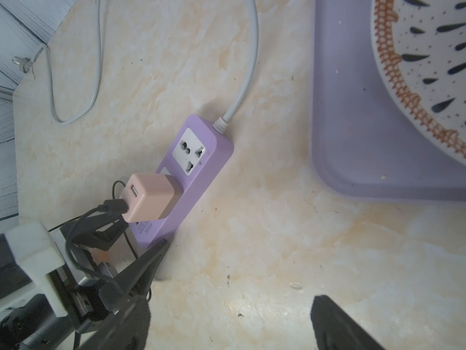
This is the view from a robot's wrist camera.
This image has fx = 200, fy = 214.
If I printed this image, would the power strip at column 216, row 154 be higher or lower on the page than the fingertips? higher
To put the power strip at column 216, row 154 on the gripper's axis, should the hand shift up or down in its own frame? up
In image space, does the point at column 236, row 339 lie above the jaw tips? no
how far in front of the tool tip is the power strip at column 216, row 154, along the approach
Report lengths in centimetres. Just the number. 11.6
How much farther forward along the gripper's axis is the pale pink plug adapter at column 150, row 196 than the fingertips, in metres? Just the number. 0.084
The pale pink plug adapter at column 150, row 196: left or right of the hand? left
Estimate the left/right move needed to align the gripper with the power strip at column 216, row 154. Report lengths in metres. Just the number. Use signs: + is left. 0.014
